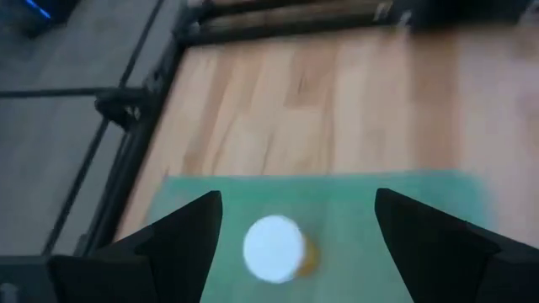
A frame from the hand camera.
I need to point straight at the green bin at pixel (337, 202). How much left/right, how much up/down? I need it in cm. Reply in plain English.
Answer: For a straight-on approach to the green bin at pixel (337, 202), shift the end effector 5.1 centimetres right and 7.5 centimetres down.
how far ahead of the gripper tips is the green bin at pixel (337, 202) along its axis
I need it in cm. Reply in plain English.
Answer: The gripper's remaining advance to be level with the green bin at pixel (337, 202) is 12.9 centimetres.
